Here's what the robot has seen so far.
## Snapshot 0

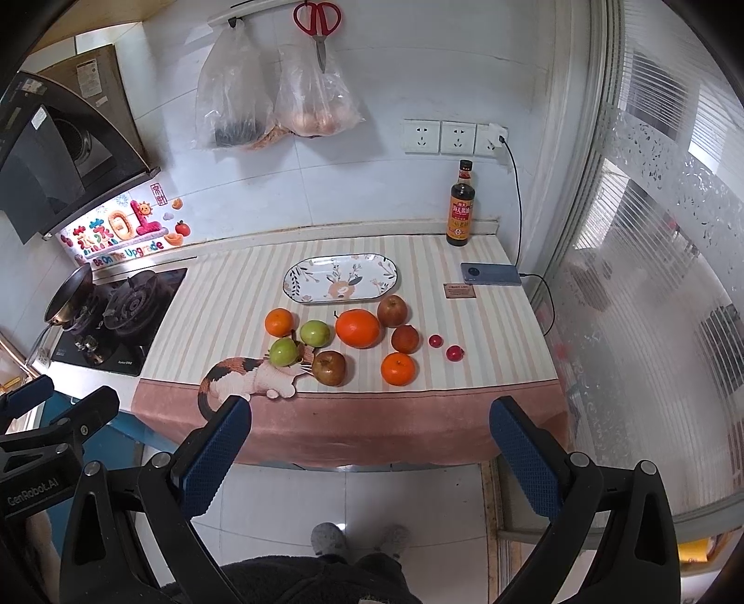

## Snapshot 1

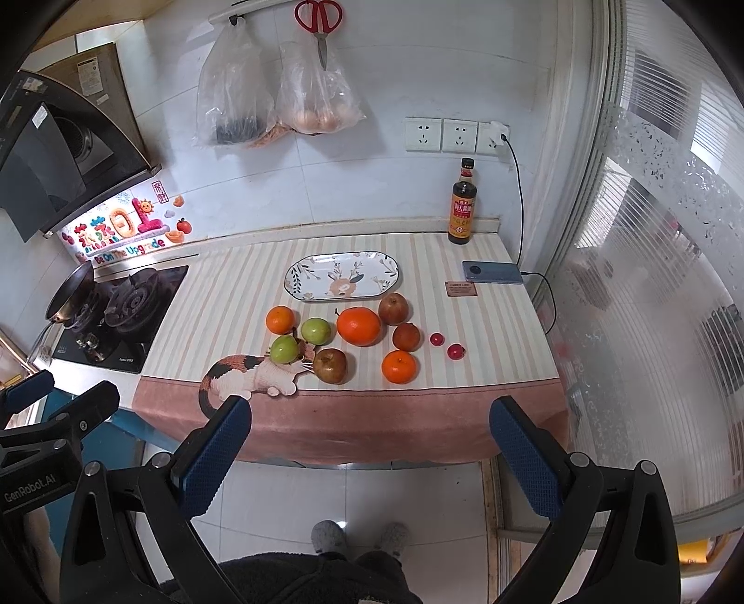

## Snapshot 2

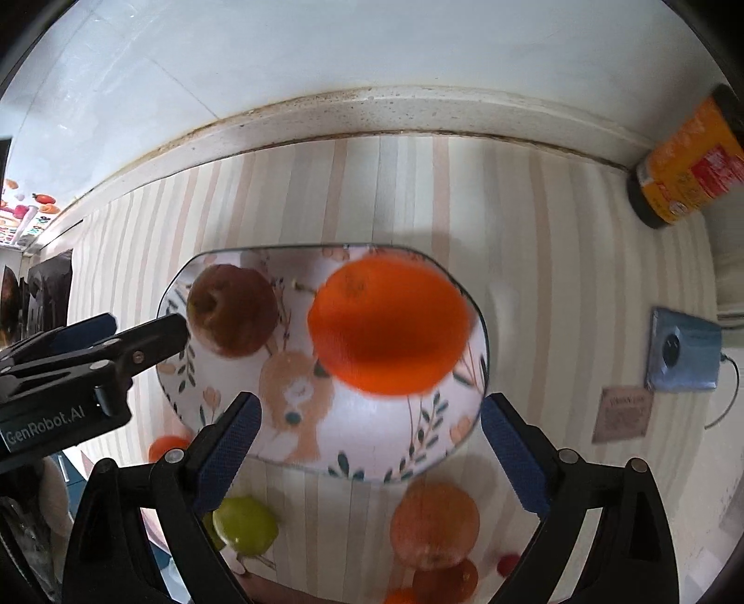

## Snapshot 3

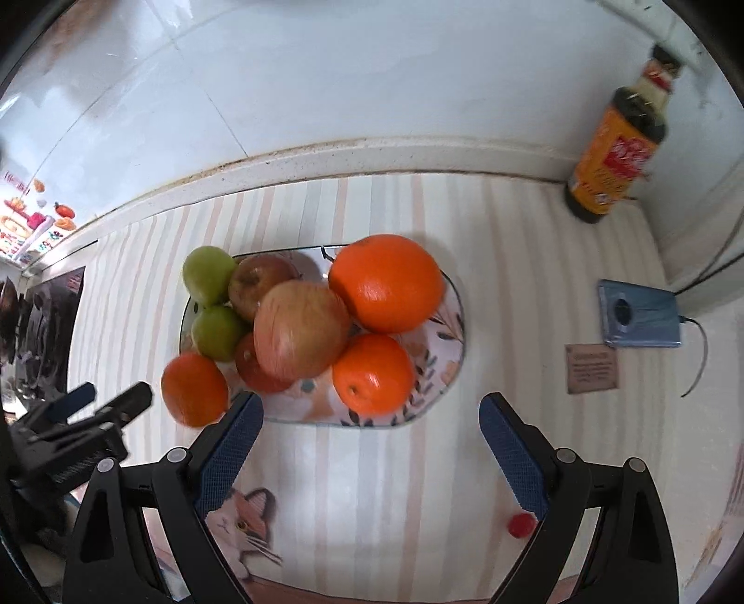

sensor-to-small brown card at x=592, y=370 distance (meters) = 0.218
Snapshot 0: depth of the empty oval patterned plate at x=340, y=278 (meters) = 0.695
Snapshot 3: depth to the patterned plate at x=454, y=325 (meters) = 0.225
